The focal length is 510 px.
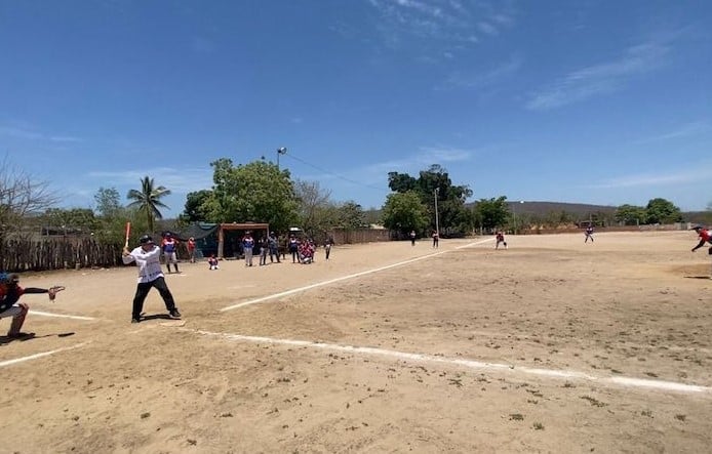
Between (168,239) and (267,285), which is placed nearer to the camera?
(267,285)

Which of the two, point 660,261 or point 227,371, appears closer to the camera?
point 227,371

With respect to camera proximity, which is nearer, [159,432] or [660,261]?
[159,432]

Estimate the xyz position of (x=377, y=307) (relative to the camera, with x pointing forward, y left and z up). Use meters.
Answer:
(11.38, -0.46, -1.79)

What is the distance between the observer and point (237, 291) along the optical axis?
1454 cm

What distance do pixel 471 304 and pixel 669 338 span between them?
4.39 metres

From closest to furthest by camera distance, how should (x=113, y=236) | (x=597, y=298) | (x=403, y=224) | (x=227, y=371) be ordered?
(x=227, y=371)
(x=597, y=298)
(x=113, y=236)
(x=403, y=224)

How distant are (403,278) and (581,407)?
44.3 feet

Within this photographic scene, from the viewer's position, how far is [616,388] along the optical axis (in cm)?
532

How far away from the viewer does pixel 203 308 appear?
36.8 ft

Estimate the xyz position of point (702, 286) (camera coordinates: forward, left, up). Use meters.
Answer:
(13.32, -8.96, -1.54)

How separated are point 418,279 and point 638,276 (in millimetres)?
7095

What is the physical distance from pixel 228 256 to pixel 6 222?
526 inches

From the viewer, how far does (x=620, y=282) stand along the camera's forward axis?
15.1 meters

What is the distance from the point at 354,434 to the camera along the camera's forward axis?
429cm

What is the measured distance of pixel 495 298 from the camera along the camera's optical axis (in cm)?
1241

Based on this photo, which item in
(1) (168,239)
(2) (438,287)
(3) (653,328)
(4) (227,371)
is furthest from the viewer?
(1) (168,239)

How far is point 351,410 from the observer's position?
4824 mm

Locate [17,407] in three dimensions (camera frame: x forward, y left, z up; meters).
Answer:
(5.25, 3.45, -1.84)

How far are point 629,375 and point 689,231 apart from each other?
285 ft

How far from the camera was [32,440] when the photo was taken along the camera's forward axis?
4.44 m

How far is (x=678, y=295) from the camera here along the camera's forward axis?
11.9m

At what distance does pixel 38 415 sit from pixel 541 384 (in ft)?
16.7
